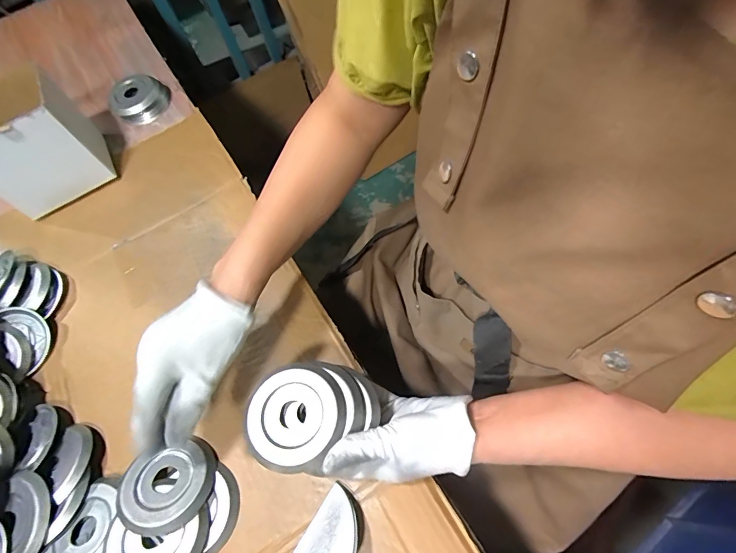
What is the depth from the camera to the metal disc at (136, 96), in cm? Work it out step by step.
Edges: (108, 99), (171, 99)
Real size across the view ≈ 10.0 cm
Size in the image = 171 - 108 = 63 px
Focal length ≈ 380 px
Distance from the camera = focal length · real size / size in the image = 380 · 10.0 / 63 = 60.3 cm
